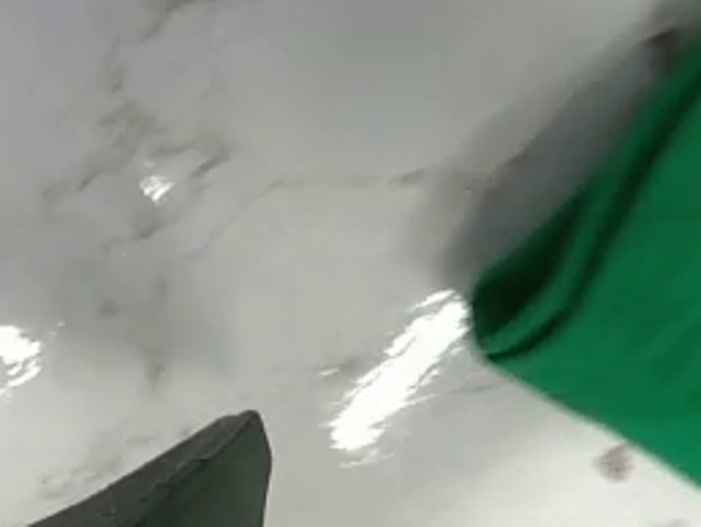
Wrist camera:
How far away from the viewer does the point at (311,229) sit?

156 mm

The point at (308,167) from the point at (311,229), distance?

10 mm

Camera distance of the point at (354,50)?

143 mm

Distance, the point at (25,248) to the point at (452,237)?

60 mm

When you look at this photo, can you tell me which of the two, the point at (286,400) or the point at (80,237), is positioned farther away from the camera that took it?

the point at (286,400)

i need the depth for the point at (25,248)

146 mm

